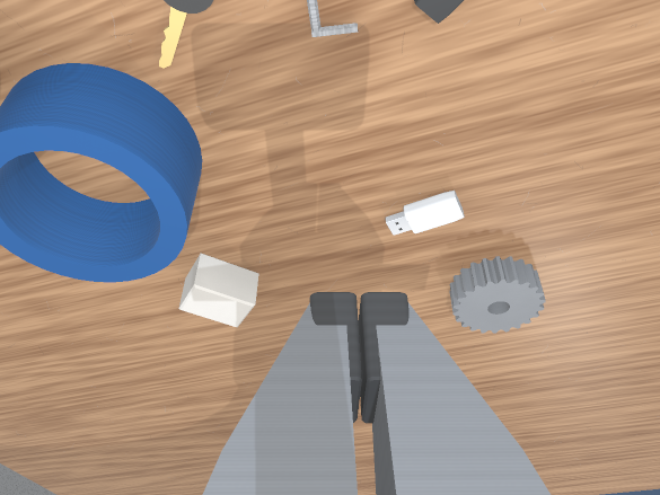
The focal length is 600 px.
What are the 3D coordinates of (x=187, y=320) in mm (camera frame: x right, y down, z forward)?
(-101, 52, 425)

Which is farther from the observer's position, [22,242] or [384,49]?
[22,242]

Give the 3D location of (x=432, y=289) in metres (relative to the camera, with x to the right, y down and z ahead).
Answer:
(0.068, 0.028, 0.396)

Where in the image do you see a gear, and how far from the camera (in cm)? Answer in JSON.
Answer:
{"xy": [496, 294], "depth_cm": 36.9}

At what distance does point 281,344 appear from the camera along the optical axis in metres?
0.446

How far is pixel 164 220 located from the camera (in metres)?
0.282

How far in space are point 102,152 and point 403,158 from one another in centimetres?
14.9

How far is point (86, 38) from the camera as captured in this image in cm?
26.5

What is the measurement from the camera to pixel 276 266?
38.0cm

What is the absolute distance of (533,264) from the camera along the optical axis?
1.235 feet

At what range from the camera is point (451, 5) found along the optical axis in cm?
24.5

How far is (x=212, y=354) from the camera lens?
458mm

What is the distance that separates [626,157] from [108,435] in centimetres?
49.8

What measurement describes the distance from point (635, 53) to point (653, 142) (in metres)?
0.057

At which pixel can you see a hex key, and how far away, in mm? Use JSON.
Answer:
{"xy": [316, 19], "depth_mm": 254}

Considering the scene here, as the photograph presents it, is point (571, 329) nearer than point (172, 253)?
No

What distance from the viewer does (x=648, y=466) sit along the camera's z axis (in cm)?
60.3

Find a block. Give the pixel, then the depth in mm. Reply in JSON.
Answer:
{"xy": [219, 291], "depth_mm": 359}

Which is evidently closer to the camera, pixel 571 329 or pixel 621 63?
pixel 621 63

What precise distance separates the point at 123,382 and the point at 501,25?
1.298ft

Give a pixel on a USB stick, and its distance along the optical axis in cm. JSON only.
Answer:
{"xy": [427, 213], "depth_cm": 33.2}
